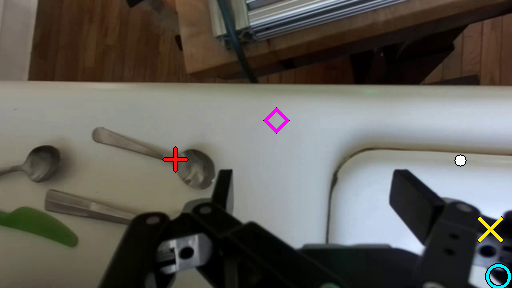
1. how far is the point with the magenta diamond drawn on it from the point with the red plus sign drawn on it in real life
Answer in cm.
As the crow flies, the point with the red plus sign drawn on it to the point with the magenta diamond drawn on it is 9 cm.
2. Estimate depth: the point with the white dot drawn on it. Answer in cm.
The distance from the camera to the point with the white dot drawn on it is 18 cm.
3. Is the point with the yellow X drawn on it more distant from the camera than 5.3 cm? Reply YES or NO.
YES
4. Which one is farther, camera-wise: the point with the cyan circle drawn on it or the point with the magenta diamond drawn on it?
Between the point with the cyan circle drawn on it and the point with the magenta diamond drawn on it, the greater distance from the camera belongs to the point with the magenta diamond drawn on it.
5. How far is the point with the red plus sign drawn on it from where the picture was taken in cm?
Looking through the camera, the point with the red plus sign drawn on it is about 25 cm away.
